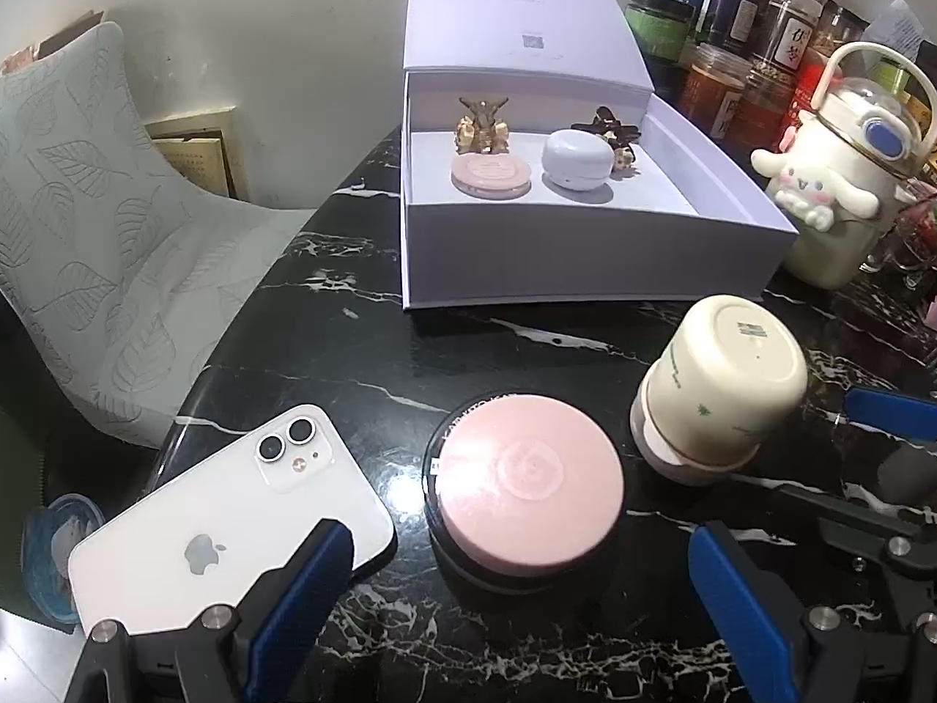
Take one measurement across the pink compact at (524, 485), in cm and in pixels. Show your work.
Actual size ~ 5.1 cm
Edges: (521, 394), (529, 580)
Size in pixels = sqrt((529 - 521)**2 + (580 - 394)**2) = 186 px
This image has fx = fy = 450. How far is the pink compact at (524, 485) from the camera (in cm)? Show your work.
Distance = focal length * actual size / size in pixels = 450 * 5.1 / 186 = 12.3 cm
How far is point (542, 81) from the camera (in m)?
0.314
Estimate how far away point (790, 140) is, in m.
0.241
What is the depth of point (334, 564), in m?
0.100
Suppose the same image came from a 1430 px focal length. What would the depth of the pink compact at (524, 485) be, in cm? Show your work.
Distance = focal length * actual size / size in pixels = 1430 * 5.1 / 186 = 39.2 cm
